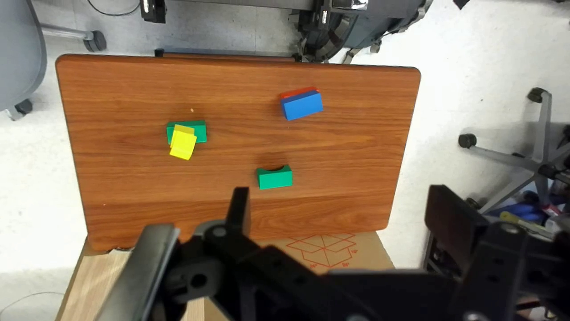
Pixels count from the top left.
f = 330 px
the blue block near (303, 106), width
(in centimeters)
Somewhere near 4 cm.

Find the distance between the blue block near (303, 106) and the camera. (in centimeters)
55 cm from the camera.

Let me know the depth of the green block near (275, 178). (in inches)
The green block near (275, 178) sits about 23 in away.

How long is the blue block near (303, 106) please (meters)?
0.07 m, roughly.

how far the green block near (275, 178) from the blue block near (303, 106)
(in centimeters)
They're about 14 cm apart.

